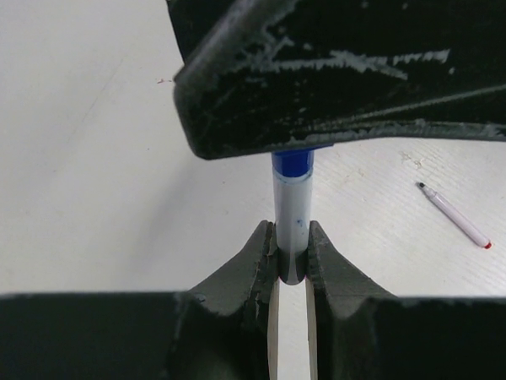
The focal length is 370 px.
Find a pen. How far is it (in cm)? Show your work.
Pixel: (481, 240)
Edge pixels: (420, 182), (488, 247)
Size in the image = sqrt((488 - 420)^2 + (247 - 182)^2) = 94 px
Actual size: about 8.8 cm
Depth = focal length * actual size / size in the image = 370 * 8.8 / 94 = 34.6 cm
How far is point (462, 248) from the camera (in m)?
0.332
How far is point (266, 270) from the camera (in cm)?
9.2
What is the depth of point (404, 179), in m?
0.323
